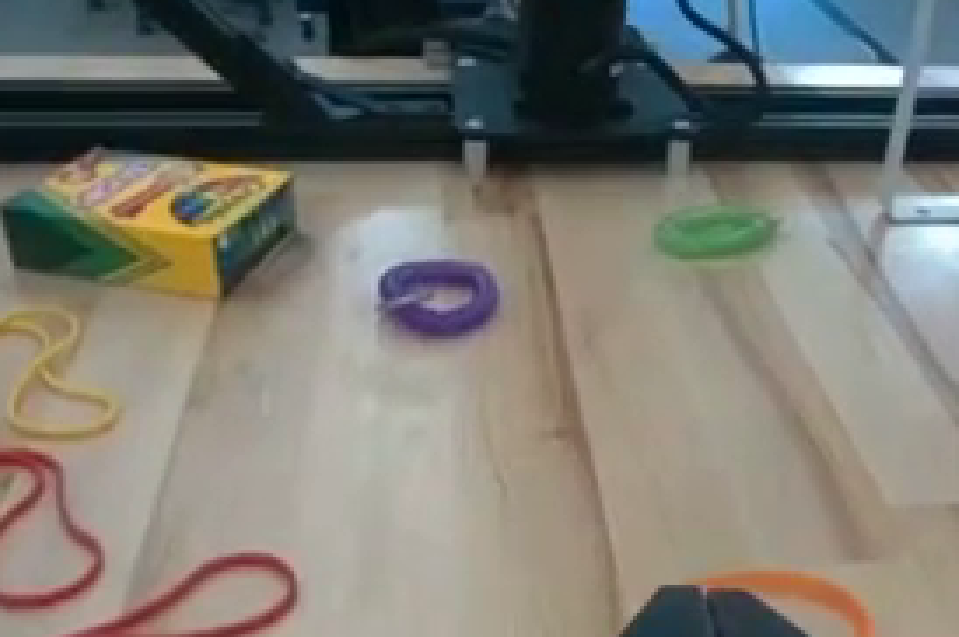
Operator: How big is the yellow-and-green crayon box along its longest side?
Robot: Estimated 4.4 in.
